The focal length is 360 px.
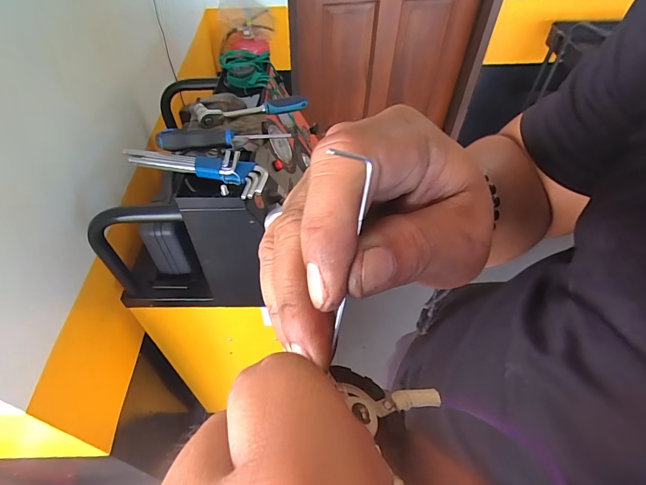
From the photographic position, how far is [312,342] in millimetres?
110

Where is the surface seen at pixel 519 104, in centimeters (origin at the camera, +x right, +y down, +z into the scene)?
(83.6, -59.0, 161.8)

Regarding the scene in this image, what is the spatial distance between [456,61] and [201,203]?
1.707 m

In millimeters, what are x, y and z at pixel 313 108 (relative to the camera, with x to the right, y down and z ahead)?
(-52, -636, 1731)

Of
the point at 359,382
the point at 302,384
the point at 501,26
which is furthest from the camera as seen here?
the point at 501,26

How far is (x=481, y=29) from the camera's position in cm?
155.1

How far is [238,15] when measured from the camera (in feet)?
4.192

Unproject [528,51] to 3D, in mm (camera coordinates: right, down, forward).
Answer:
(819, -768, 1522)

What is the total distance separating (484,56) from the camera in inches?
62.35

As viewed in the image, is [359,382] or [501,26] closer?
[359,382]

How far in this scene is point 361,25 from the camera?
1485 mm

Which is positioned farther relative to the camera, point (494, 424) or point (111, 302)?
point (111, 302)

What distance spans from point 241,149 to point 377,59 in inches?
54.29

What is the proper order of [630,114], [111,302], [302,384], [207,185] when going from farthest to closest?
[111,302]
[207,185]
[630,114]
[302,384]

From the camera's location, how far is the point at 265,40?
4.348ft

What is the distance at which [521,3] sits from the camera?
4.758 ft

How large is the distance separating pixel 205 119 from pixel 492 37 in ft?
4.737

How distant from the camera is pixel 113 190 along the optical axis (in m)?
0.658

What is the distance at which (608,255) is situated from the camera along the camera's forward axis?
0.204 meters

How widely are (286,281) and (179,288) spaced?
0.587 meters

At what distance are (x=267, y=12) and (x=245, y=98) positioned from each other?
0.782 meters

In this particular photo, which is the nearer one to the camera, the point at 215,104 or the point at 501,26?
the point at 215,104

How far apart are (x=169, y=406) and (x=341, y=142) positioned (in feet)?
4.008
